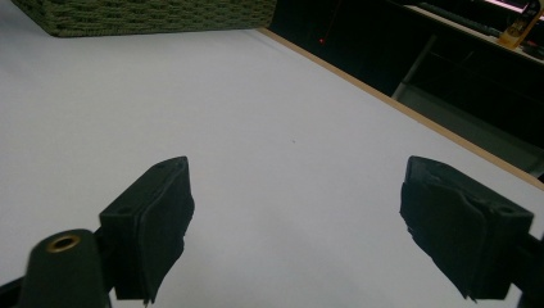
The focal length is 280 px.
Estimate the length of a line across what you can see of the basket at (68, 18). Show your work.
True size: about 37.7 cm
Edge pixels: (32, 18), (271, 18)
Size in pixels = 271 - 32 = 239 px
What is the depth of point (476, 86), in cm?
141.0
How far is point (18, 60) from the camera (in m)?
0.246
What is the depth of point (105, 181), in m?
0.178
